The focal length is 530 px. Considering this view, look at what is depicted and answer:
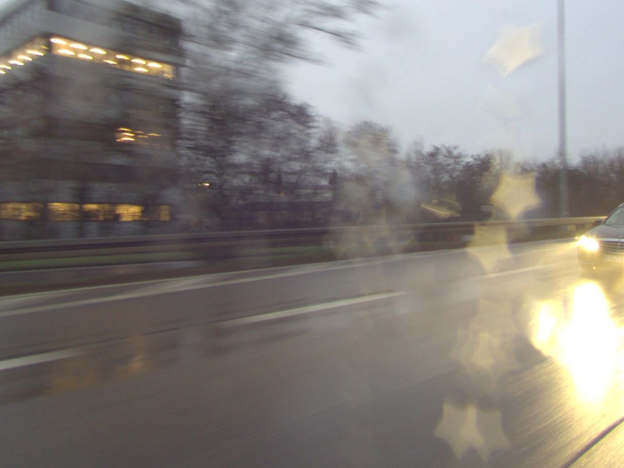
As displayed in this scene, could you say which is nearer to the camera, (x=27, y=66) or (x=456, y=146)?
(x=27, y=66)

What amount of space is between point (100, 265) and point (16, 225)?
6.74 metres

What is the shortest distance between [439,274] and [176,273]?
5146 mm

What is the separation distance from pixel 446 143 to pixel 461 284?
5081 cm

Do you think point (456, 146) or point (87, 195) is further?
point (456, 146)

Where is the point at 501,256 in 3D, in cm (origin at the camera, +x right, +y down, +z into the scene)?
(482, 54, 1395)

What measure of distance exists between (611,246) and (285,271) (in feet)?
21.7

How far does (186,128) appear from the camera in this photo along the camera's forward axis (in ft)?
49.8

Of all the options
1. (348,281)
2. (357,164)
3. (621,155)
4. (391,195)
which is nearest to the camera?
(348,281)

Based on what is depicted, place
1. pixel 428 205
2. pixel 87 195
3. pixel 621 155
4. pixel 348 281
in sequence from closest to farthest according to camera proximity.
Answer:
pixel 348 281, pixel 87 195, pixel 621 155, pixel 428 205

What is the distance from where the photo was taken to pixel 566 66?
94.2 feet

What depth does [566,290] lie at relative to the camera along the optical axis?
9.00m

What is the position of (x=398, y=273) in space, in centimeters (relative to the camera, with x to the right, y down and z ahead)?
(171, 74, 1075)

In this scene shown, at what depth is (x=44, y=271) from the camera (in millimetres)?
19775

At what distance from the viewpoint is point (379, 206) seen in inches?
1915

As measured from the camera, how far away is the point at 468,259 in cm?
1335

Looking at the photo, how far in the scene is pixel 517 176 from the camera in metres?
64.6

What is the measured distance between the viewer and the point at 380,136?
44532mm

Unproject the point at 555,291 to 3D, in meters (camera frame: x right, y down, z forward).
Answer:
(3.94, 0.88, 8.97)

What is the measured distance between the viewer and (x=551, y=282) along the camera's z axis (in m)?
9.80

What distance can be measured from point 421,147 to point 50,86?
2019 inches

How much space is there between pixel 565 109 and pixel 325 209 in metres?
19.4

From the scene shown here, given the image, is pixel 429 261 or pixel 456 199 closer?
pixel 429 261
